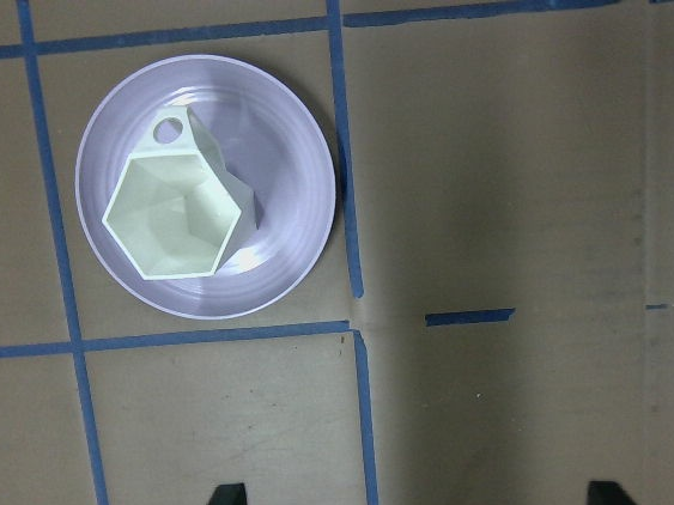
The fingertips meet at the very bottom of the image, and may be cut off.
Operator: What's the straight-line gap from fingertip to the plate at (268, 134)?
Robot: 34.6 centimetres
